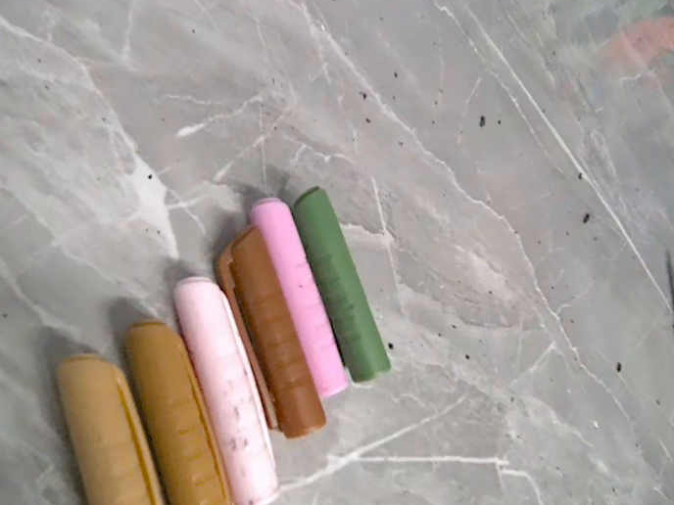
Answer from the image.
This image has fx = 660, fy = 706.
The camera is separated from the tan cap at (118, 486) by 141 millimetres.
The distance of the tan cap at (118, 486) from the point at (3, 459) is about 25 millimetres.
From the viewpoint of this photo, the point at (132, 92) is 185 millimetres away.
